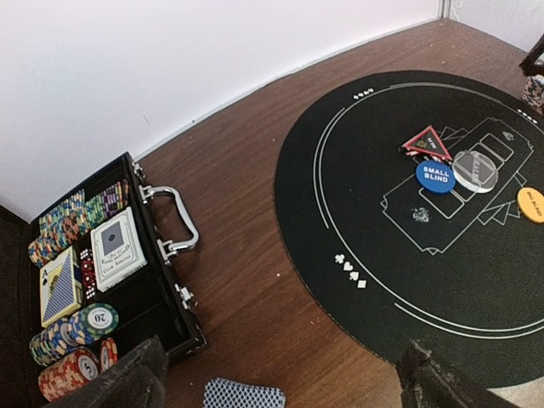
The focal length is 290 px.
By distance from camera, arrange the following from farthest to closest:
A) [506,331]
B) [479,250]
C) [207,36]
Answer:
[207,36]
[479,250]
[506,331]

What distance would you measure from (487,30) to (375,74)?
20.46 inches

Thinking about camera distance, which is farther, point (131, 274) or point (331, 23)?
point (331, 23)

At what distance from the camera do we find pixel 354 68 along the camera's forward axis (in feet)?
1.503

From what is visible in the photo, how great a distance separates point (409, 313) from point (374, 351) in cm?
4.5

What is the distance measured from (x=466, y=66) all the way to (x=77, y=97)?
673 mm

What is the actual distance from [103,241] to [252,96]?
1.055ft

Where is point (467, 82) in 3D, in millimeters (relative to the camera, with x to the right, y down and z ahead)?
(334, -232, 397)

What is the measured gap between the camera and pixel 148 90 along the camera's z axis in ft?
1.229

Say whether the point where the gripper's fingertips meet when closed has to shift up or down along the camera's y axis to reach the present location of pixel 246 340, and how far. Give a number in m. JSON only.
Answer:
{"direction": "down", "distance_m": 0.058}

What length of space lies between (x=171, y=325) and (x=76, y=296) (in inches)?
4.97

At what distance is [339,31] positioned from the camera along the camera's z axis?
19.60 inches

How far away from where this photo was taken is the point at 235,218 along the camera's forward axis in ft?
1.016

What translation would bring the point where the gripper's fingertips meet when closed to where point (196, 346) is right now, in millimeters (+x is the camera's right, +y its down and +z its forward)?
(-70, 57, 120)

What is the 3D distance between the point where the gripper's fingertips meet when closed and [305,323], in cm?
14.8

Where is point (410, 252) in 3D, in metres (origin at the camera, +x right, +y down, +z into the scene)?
(0.124, 0.037, 0.250)

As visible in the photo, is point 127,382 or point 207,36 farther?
point 207,36

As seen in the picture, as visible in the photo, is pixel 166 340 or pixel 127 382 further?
pixel 166 340

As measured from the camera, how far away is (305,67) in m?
0.484

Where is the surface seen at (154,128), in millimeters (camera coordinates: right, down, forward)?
(-204, -137, 422)

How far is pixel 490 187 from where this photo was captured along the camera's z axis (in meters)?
0.268

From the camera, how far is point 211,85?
43.3 cm

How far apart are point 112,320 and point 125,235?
3.72 inches

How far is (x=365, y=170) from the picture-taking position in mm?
316

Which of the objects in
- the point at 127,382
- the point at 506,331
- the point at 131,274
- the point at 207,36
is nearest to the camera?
the point at 127,382

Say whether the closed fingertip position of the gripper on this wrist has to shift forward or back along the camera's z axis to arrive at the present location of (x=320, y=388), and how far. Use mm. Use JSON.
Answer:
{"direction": "forward", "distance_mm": 105}

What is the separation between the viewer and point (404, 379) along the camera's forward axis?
0.283ft
